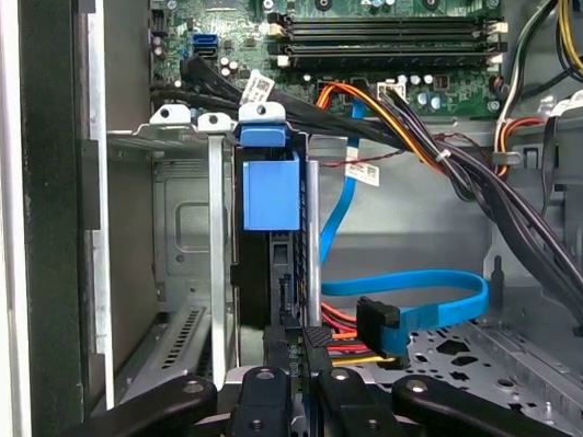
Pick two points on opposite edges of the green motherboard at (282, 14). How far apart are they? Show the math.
Physical size ~ 24.0 cm
Edges: (156, 14), (500, 14)
Apparent size = 500 - 156 = 344 px
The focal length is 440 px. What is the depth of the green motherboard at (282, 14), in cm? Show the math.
Distance from the camera = focal length * physical size / apparent size = 440 * 24.0 / 344 = 30.7 cm
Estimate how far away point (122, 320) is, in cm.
21.8
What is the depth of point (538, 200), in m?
0.242
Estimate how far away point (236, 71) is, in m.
0.298
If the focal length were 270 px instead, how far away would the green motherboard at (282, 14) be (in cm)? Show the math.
Distance from the camera = focal length * physical size / apparent size = 270 * 24.0 / 344 = 18.8 cm
